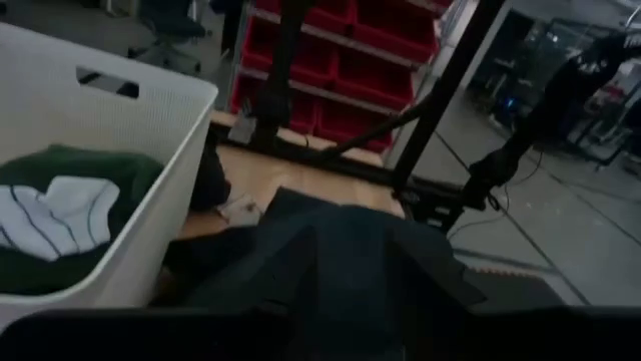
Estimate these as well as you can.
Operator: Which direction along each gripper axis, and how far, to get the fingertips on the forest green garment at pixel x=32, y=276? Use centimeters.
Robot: 25.1 cm left; 10.7 cm down; 12.6 cm forward
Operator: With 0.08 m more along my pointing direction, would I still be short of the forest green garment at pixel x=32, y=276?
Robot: yes
